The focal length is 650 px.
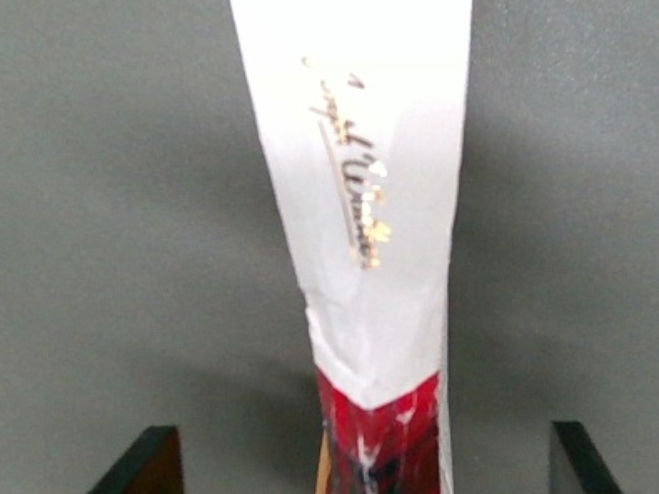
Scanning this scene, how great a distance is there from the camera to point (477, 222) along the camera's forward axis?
0.206 metres

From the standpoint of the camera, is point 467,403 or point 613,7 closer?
point 613,7

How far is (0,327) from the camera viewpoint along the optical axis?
247 mm

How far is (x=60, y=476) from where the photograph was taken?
0.260m

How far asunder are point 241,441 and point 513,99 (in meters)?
0.153

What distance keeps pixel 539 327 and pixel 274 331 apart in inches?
3.56

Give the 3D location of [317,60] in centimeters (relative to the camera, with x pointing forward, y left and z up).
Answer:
(10.1, 0.2, 2.9)

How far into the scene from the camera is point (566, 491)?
12.8cm

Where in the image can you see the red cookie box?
(356,147)

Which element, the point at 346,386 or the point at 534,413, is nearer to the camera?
the point at 346,386

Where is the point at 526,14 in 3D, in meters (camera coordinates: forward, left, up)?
(0.187, -0.059, 0.070)

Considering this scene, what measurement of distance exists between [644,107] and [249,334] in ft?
0.492

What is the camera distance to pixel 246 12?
103 mm

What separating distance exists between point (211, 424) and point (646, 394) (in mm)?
154

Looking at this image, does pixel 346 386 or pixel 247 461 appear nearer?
pixel 346 386

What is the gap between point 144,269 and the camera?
0.231m

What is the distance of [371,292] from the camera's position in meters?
0.107

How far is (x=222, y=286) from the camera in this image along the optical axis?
8.96 inches
